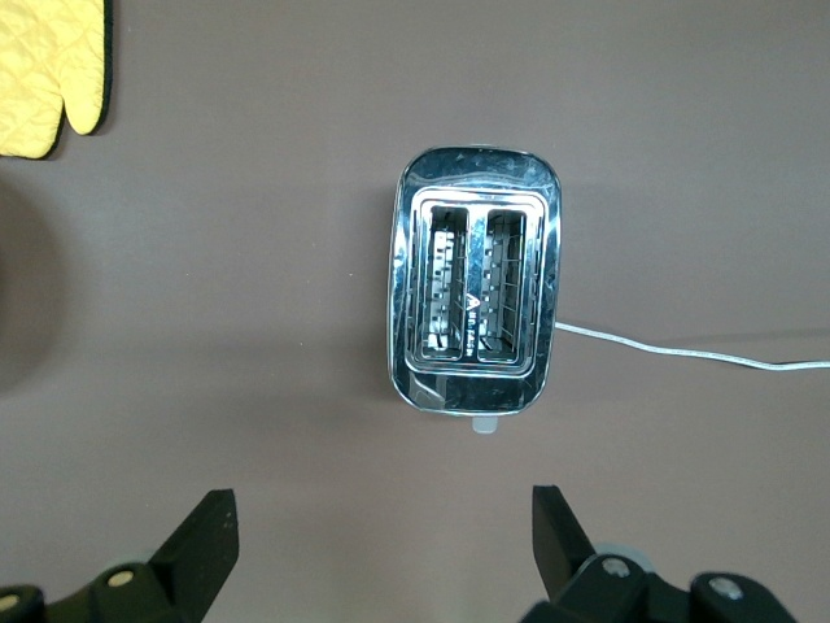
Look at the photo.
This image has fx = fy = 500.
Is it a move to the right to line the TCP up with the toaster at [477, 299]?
Yes
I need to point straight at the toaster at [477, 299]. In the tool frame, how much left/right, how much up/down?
To center the toaster at [477, 299] on the tool axis, the gripper moves 6.9cm to the right and 3.8cm up.
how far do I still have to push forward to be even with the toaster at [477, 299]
The along-axis distance from the fingertips to the toaster at [477, 299] works out to 30.8cm.
